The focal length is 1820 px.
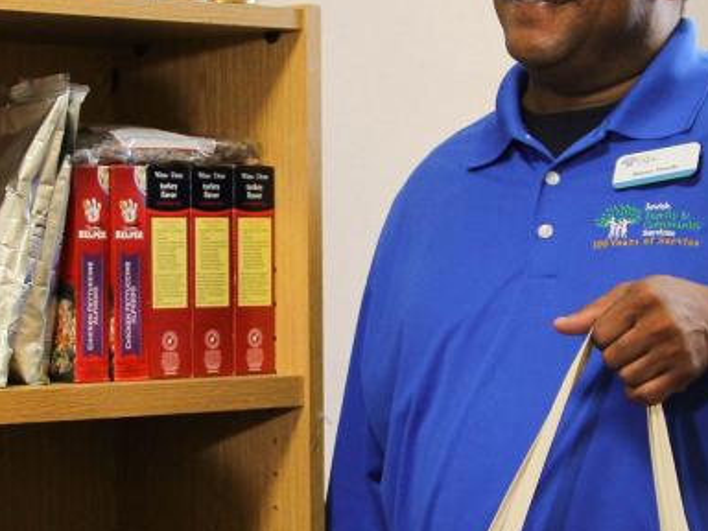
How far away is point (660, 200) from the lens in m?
1.79

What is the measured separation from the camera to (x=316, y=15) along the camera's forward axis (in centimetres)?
209

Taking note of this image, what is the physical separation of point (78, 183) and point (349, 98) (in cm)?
79

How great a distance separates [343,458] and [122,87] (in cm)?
60

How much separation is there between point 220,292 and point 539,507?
0.48 m

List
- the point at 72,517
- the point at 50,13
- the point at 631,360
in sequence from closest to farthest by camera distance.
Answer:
the point at 631,360 → the point at 50,13 → the point at 72,517

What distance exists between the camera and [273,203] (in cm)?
212

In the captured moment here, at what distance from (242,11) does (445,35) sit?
813mm

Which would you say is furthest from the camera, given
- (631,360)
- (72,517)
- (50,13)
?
(72,517)

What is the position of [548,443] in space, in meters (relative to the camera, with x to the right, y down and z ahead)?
(0.17, 0.15, 1.59)

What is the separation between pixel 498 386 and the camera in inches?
71.7

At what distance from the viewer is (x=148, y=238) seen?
2.01 metres

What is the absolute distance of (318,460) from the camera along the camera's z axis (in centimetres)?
210

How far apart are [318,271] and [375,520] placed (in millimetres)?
292

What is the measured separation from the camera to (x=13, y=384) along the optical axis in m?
1.96

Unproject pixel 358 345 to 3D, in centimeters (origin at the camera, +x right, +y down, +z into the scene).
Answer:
(0, 9, 206)

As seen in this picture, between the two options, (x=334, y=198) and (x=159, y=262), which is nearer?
(x=159, y=262)

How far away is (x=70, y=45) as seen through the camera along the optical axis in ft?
7.52

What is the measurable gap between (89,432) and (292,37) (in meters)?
0.62

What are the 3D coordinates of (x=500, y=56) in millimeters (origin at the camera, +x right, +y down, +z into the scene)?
(228, -328, 2865)

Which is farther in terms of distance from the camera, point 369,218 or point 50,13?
point 369,218

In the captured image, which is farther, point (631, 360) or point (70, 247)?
point (70, 247)

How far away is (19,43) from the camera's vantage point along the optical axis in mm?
2257
